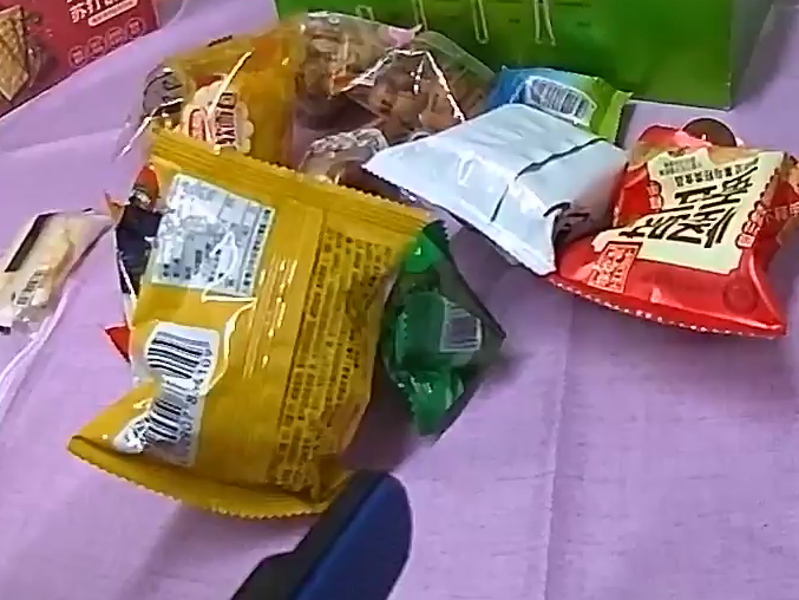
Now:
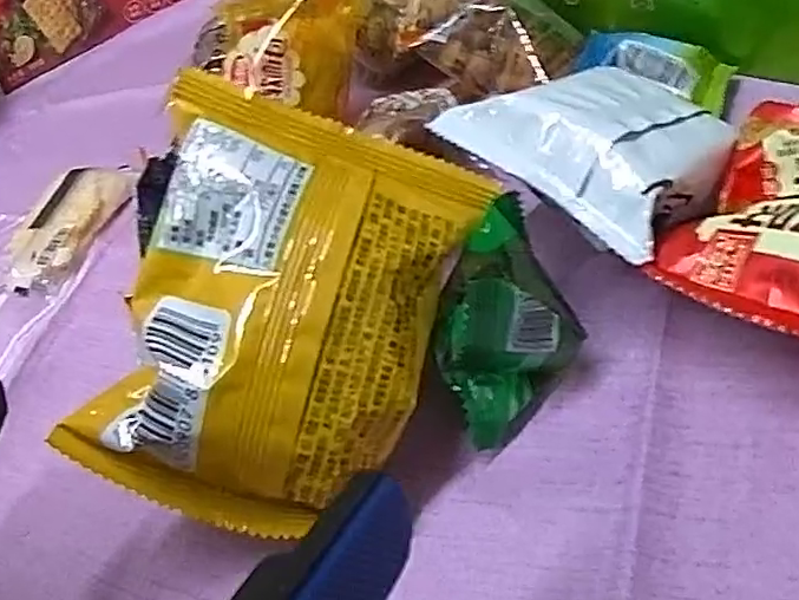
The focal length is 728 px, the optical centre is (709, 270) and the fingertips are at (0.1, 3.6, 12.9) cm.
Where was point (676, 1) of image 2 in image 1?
[576, 37]
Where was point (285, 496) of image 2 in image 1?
[268, 481]
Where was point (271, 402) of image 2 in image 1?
[255, 403]
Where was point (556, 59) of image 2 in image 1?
[471, 96]
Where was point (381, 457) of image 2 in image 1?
[345, 443]
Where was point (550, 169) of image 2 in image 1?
[468, 199]
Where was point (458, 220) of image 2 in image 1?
[395, 246]
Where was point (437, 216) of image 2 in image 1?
[378, 244]
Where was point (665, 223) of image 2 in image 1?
[565, 239]
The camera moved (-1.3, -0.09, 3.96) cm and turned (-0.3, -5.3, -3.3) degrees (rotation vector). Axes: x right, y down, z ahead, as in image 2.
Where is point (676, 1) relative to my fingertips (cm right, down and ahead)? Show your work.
In image 1: (576, 37)
Lens distortion: small
With the camera's turn undone = (576, 37) rotated by (0.3, 5.3, 3.3) degrees = (658, 30)
Parallax in y = 30 - 1 = 29 px
Pixels from centre = 30 - 270 = -240 px
Depth = (focal length × move down - pixels from centre × move ahead) / parallax = (728 × (-0.09) - (-240) × 3.96) / 29 = (-65.52 - (-950.4)) / 29 = 884.88 / 29 = 30.5 cm
Right of the camera ≈ -1.5 cm
Down from the camera ≈ -11.8 cm
From the fingertips = (right, down, depth) - fingertips = (-1.5, -11.8, 30.5) - (0.1, 3.6, 12.9) = (-1.6, -15.4, 17.6) cm
Between the fingers? no
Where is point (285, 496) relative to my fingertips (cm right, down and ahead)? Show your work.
In image 1: (268, 481)
Lens distortion: too large to triangulate
Depth ≈ 13.7 cm
Right of the camera ≈ -9.5 cm
Down from the camera ≈ 5.1 cm
From the fingertips = (right, down, depth) - fingertips = (-9.5, 5.1, 13.7) - (0.1, 3.6, 12.9) = (-9.6, 1.5, 0.8) cm
Between the fingers? no
